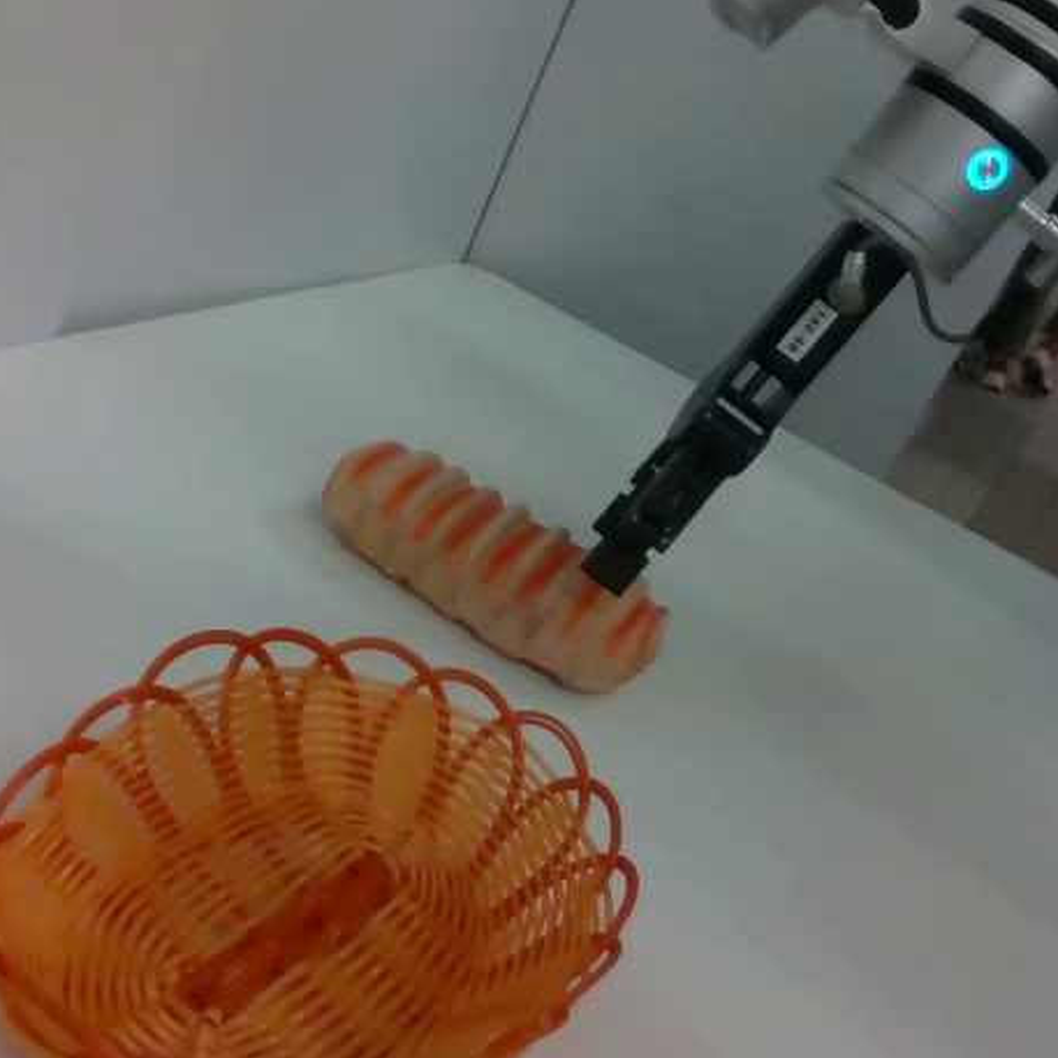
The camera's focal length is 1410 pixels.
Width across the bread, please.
5cm.
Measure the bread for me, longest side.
14cm.
